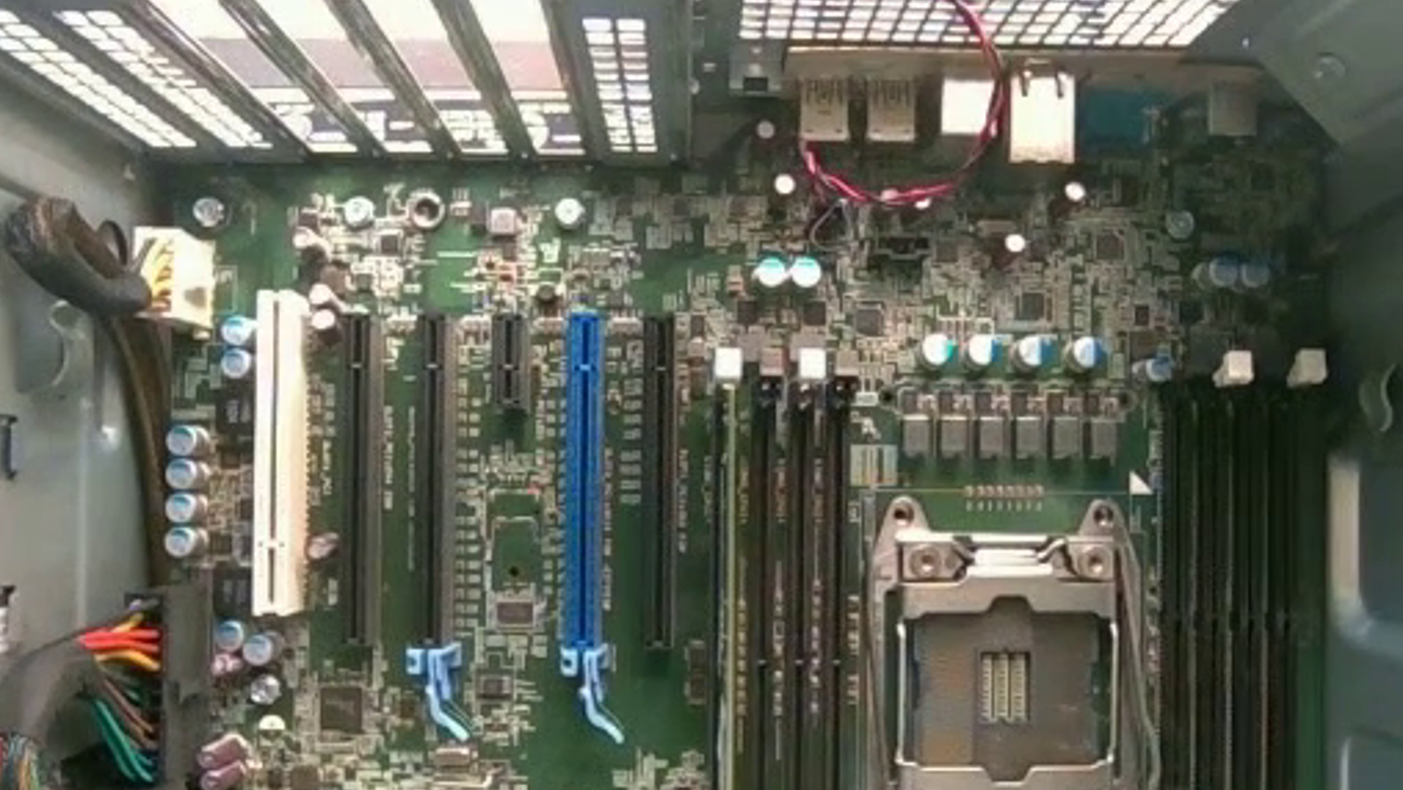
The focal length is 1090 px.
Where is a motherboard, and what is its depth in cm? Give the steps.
Position in the image: (639, 520)
Edges: (214, 589), (1316, 589)
Size in the image = 1316 − 214 = 1102 px
Real size ≈ 30.8 cm
Distance from the camera = focal length × real size ÷ size in the image = 1090 × 30.8 ÷ 1102 = 30.5 cm
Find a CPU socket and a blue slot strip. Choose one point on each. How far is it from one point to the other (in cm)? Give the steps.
CPU socket: at (1001, 741), depth ≈ 30.2 cm
Blue slot strip: at (584, 653), depth ≈ 29.2 cm
Offset in the image plane ≈ 11.8 cm
Depth offset = 30.2 − 29.2 = 1.0 cm
Straight-line distance = √(offset in the image plane² + depth offset²) = √(11.8² + 1.0²) = 11.8 cm
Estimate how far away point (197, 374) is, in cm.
30.3
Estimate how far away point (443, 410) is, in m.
0.295
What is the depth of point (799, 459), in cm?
30.3
